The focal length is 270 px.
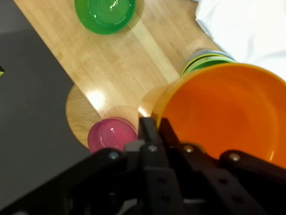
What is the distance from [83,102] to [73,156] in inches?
40.26

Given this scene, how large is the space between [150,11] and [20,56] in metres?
1.439

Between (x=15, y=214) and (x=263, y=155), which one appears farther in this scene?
(x=263, y=155)

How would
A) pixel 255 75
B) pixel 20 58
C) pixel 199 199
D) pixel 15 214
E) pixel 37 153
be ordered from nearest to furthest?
pixel 15 214, pixel 199 199, pixel 255 75, pixel 20 58, pixel 37 153

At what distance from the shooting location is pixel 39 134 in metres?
1.884

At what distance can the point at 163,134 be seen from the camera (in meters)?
0.149

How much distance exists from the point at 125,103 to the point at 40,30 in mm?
251

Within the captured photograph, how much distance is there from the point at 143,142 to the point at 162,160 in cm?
2.9

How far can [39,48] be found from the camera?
1.675 meters

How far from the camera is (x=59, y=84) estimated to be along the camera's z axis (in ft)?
5.683

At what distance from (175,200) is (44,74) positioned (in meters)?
1.784

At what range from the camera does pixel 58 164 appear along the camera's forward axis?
1935 mm

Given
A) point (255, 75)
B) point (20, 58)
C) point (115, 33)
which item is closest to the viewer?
point (255, 75)

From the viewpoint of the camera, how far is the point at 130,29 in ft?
1.829

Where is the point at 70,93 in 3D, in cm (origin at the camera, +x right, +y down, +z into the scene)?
(-26.6, -5.2, 97.4)

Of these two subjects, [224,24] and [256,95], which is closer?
[256,95]

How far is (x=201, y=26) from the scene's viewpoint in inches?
20.46

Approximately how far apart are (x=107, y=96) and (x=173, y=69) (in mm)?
157

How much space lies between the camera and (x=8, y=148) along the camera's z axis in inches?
77.72

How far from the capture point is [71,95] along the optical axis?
3.207ft

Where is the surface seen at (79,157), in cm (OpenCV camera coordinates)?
(-44.7, 35.3, 188.7)

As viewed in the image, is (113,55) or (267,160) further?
(113,55)

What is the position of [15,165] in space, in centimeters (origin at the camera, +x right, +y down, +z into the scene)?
(-99.1, 45.0, 201.6)
